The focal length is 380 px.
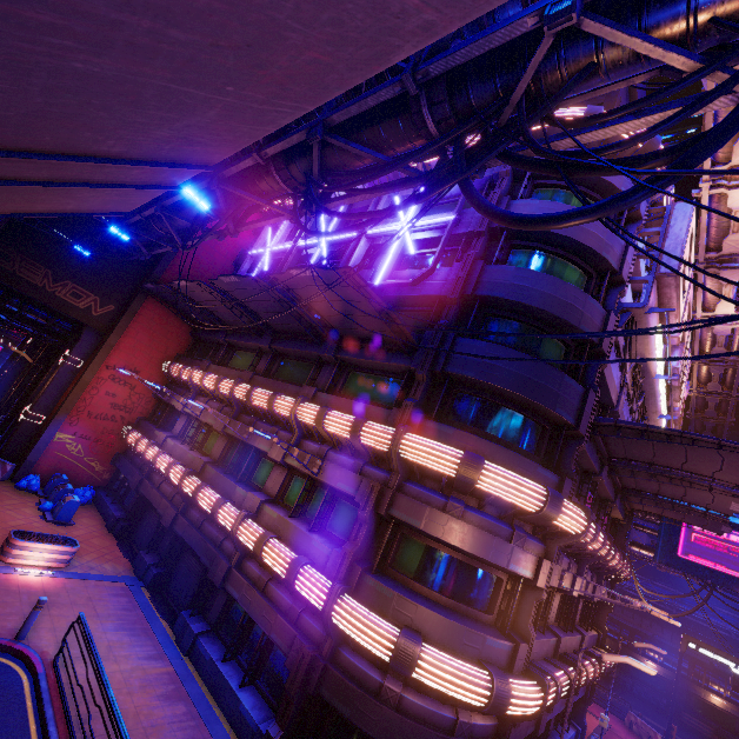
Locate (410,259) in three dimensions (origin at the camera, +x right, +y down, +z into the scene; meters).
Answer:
(1.84, -5.01, 17.14)

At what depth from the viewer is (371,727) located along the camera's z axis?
9.01 m

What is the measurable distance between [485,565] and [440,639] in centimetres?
225

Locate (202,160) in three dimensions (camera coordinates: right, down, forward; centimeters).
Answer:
(-234, -293, 529)

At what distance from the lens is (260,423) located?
56.1ft

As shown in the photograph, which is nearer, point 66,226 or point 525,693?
point 525,693

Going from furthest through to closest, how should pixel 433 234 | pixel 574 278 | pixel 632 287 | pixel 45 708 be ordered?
pixel 632 287 → pixel 433 234 → pixel 574 278 → pixel 45 708

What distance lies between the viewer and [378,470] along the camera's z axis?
12.3 metres

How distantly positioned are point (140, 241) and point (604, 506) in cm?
2863

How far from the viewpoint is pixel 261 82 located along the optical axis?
3.25 metres

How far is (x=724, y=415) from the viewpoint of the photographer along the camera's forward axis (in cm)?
3094

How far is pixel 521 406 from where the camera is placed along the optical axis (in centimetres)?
1178

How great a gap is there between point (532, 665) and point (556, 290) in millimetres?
11720

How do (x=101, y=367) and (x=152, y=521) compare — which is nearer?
(x=152, y=521)

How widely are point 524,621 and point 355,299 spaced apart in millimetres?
10721

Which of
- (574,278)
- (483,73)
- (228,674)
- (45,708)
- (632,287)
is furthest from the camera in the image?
(632,287)

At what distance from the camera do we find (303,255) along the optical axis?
2205 cm

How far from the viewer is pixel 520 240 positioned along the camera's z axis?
13785 mm

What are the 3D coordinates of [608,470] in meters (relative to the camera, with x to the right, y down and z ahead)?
(10.44, 4.39, 16.44)

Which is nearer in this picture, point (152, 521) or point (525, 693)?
point (525, 693)

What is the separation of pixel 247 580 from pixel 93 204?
11943 mm

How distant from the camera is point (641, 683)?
36.4 metres

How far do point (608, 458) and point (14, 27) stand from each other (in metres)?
18.7
